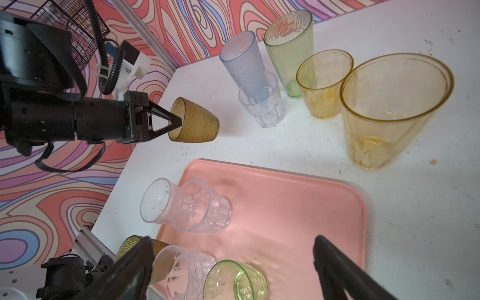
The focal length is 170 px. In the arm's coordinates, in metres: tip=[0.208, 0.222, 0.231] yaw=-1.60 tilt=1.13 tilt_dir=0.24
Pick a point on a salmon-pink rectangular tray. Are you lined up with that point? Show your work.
Salmon-pink rectangular tray: at (287, 208)
Going straight down, the gripper lands at: (298, 260)
Gap right in the image: about -0.003 m
Gap up in the image: about 0.071 m
Image right, in the arm's axes = (cos(yaw), sin(yaw)) = (cos(-1.60), sin(-1.60)) = (-0.029, -1.000)
Image up, in the arm's axes = (-sin(yaw), cos(yaw)) = (1.000, -0.029)
Move = gap right * image right + gap up * image up = -0.003 * (-0.029, -1.000) + 0.071 * (1.000, -0.029) = (0.071, 0.001) m
Target = tip + move = (0.208, 0.222) + (0.071, 0.001) = (0.279, 0.223) m
Distance to move = sqrt(0.071^2 + 0.001^2) = 0.071 m
Lined up (within 0.02 m)? 0.071 >= 0.02, so no
